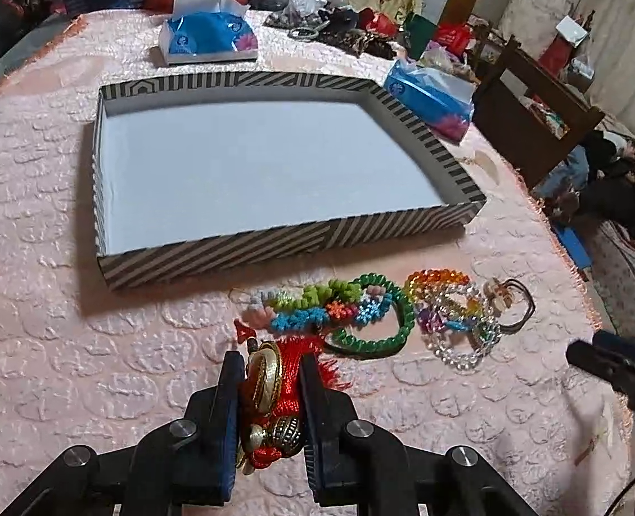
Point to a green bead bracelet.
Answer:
(408, 319)

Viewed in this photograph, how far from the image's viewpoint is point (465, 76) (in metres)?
1.933

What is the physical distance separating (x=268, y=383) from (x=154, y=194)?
0.655 ft

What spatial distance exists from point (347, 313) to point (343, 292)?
15 mm

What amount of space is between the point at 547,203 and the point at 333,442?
2.235 m

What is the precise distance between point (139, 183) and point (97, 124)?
0.228 feet

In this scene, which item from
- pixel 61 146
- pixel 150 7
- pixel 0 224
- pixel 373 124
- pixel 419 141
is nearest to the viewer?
pixel 0 224

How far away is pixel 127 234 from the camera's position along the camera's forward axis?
21.4 centimetres

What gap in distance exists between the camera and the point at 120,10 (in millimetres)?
510

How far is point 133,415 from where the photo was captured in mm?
150

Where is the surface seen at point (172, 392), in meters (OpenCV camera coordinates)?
(-0.077, 0.073, 0.166)

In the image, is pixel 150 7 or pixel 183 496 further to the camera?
pixel 150 7

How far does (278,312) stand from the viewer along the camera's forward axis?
21.3cm

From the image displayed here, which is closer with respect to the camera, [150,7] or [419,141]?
[419,141]

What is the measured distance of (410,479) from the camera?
2.44 inches

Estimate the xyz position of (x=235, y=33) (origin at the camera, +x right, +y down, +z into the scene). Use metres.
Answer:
(-0.103, -0.323, 0.409)

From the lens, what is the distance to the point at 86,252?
0.198m

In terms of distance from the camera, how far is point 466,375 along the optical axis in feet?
0.749

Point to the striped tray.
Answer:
[216,252]
